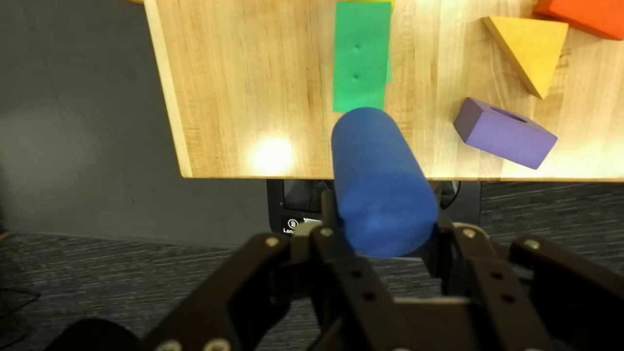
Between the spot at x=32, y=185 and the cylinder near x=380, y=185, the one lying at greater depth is the spot at x=32, y=185.
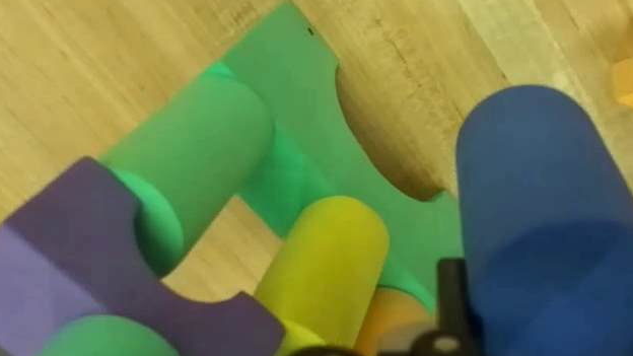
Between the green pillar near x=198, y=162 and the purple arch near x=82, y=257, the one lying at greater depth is the green pillar.
